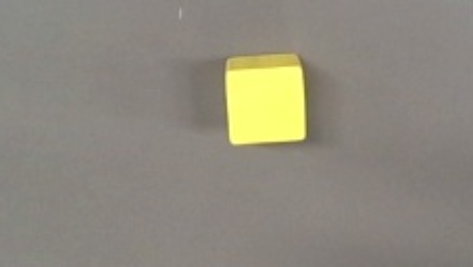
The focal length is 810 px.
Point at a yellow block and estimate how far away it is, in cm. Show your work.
Pixel: (265, 84)
Endpoints: (228, 101), (303, 96)
Apparent size = √((303 - 228)² + (101 - 96)²) = 75 px
Actual size ≈ 4.8 cm
Depth = focal length × actual size / apparent size = 810 × 4.8 / 75 = 51.8 cm
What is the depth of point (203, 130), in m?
0.572
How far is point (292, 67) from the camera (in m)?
0.516
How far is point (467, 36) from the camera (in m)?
0.558
